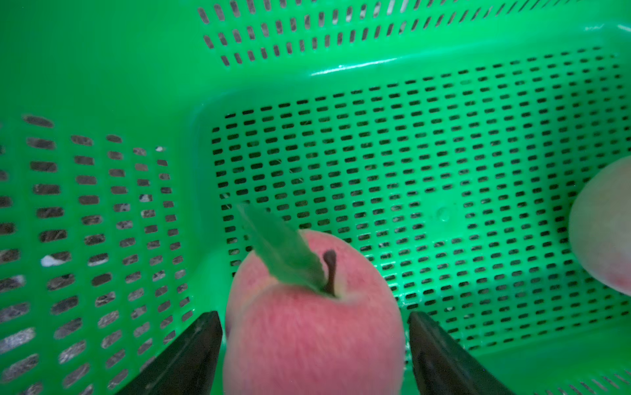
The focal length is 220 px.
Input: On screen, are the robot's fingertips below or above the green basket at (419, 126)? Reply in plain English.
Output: The robot's fingertips appear below the green basket at (419, 126) in the picture.
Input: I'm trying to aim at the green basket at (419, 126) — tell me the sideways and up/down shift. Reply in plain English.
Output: Slide 69 millimetres right and 61 millimetres up.
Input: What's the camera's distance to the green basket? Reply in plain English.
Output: It's roughly 144 millimetres from the lens.
